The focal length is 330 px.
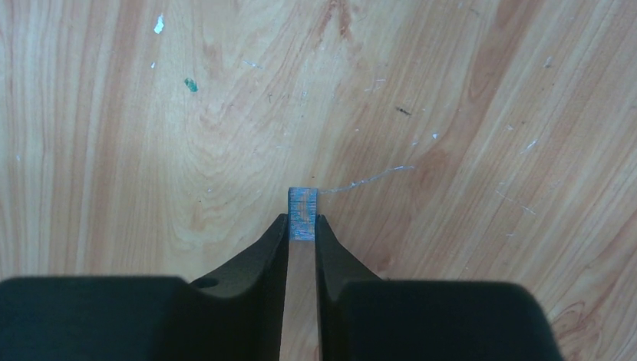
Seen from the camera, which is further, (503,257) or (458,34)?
(503,257)

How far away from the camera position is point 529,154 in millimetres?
139

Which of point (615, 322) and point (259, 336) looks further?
point (615, 322)

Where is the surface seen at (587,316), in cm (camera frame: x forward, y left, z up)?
(16.2, -13.2, -6.7)

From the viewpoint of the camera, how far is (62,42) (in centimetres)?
13.2

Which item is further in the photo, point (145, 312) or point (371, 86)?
point (371, 86)

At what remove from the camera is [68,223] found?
0.515 ft

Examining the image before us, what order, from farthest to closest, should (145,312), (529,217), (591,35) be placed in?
(529,217), (591,35), (145,312)

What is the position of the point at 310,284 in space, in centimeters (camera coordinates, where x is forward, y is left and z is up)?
(16.2, 0.4, -5.1)

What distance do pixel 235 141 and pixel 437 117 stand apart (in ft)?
0.280

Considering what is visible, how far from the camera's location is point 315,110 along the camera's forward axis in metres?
0.137

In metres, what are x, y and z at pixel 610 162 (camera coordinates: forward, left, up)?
(0.139, -0.123, 0.008)

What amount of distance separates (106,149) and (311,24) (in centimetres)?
10.4

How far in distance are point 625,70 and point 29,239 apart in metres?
0.273

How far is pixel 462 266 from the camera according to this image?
0.514ft

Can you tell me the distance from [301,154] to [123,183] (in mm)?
83

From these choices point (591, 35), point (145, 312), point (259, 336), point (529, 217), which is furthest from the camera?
point (529, 217)

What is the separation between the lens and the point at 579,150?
138 millimetres

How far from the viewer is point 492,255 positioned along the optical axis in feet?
0.506

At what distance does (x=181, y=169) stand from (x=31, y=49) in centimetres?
7.6

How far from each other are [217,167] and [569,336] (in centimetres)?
19.2

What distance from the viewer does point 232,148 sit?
14.3cm

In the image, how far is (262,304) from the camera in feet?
0.234
